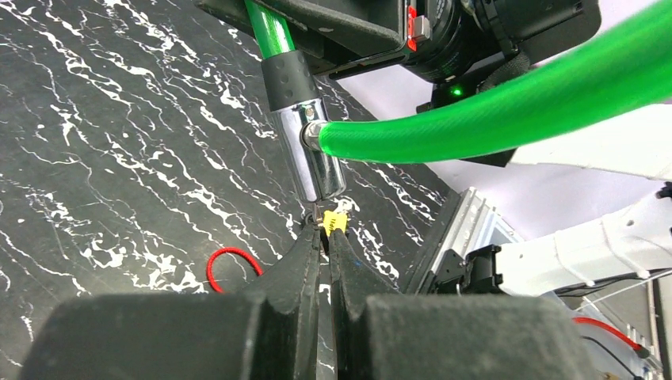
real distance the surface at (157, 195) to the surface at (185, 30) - 33 centimetres.
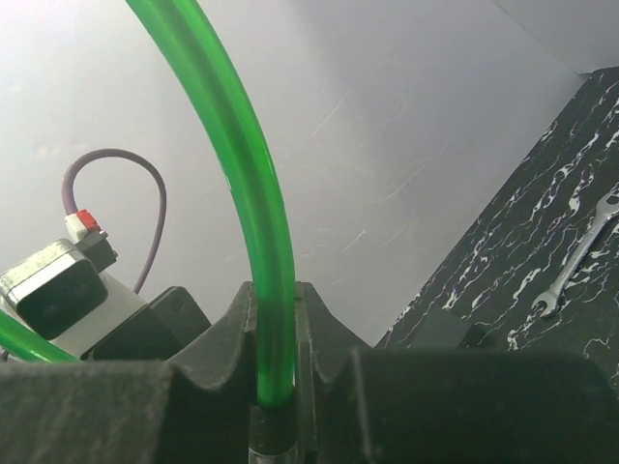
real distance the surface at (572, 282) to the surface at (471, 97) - 40 centimetres.
